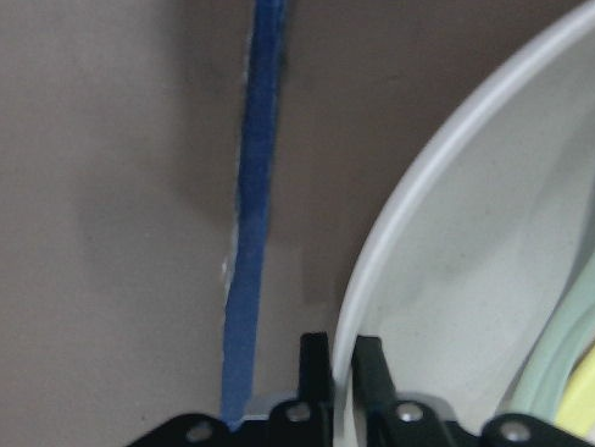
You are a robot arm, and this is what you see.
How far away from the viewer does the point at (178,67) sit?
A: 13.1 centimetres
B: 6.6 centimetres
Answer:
A: 13.1 centimetres
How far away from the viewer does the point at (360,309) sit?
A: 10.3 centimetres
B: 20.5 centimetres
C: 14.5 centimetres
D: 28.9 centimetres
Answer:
C: 14.5 centimetres
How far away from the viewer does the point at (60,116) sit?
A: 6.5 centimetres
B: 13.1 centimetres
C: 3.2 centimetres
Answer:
B: 13.1 centimetres
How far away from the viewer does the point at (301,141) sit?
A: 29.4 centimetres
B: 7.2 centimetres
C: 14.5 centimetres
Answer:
C: 14.5 centimetres
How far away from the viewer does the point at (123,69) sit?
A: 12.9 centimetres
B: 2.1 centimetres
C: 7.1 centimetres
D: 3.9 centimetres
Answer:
A: 12.9 centimetres
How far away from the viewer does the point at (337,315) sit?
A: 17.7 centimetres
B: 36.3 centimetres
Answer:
A: 17.7 centimetres
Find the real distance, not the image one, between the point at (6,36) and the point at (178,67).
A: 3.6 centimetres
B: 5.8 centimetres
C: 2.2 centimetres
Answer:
A: 3.6 centimetres
